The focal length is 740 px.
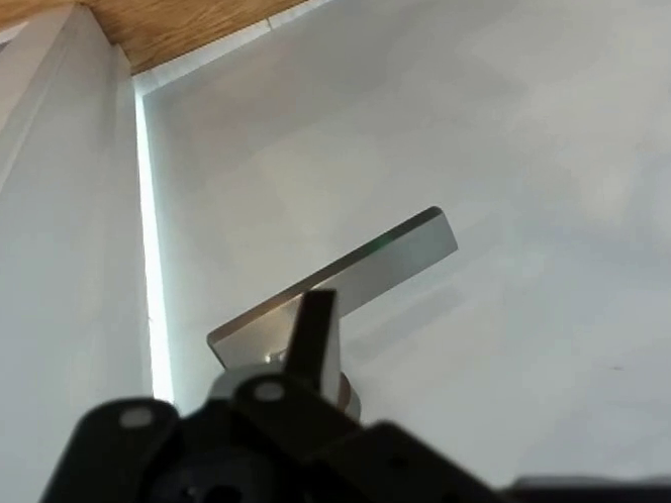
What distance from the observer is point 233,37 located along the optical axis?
127.0 centimetres

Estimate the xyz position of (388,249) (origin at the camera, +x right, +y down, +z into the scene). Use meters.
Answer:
(0.024, -0.001, 0.333)

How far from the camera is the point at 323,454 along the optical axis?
9.5cm

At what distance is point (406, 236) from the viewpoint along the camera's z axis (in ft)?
1.090

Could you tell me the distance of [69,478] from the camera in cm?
10.0

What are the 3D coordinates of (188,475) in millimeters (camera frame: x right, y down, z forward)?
(-21, 33, 113)

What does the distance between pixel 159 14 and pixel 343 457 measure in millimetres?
1240

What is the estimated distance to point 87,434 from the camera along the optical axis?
10.9cm

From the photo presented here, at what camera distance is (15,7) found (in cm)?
118.1

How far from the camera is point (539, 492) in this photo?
0.093 m

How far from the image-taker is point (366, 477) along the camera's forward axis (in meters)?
0.089

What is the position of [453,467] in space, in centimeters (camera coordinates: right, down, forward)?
(1.5, 2.7, 9.1)

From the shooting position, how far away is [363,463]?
0.302 ft
